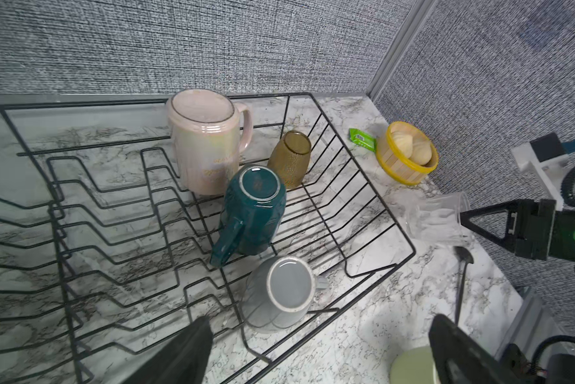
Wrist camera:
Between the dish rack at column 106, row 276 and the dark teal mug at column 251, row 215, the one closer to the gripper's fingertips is the dark teal mug.
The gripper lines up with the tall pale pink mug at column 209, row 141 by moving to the left.
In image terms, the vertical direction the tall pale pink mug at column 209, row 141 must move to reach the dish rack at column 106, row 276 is down.
